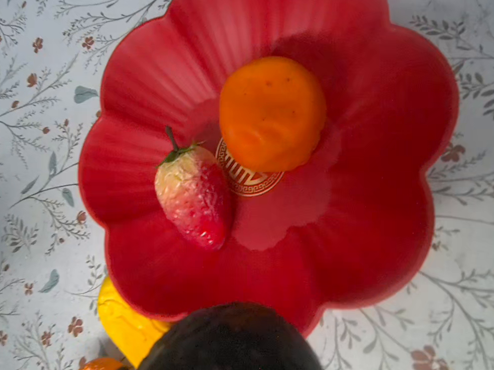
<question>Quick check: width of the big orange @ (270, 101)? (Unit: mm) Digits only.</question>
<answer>64</answer>
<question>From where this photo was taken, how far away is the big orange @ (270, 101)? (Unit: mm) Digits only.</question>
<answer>201</answer>
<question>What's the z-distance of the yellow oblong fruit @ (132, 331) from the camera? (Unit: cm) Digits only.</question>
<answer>24</answer>
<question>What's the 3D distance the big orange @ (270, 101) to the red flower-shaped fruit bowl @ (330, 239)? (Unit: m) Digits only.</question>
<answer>0.10</answer>
